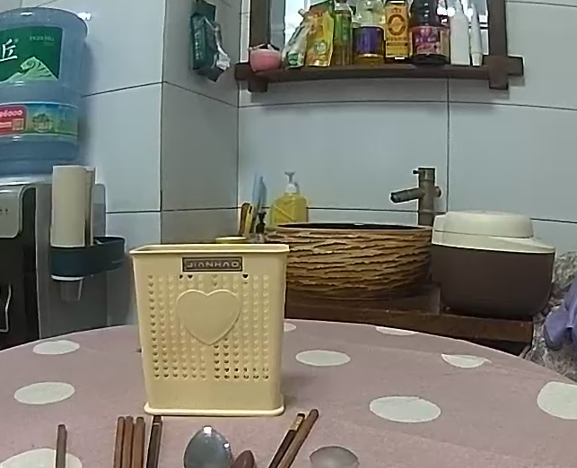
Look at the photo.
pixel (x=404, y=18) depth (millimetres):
1348
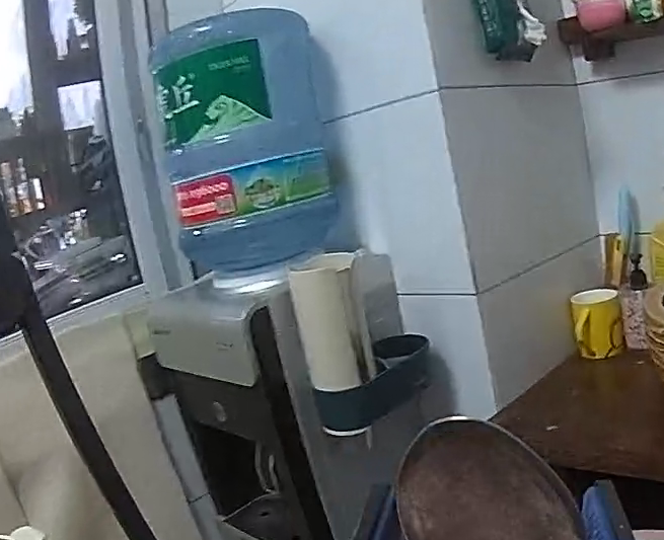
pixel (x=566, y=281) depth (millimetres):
1044
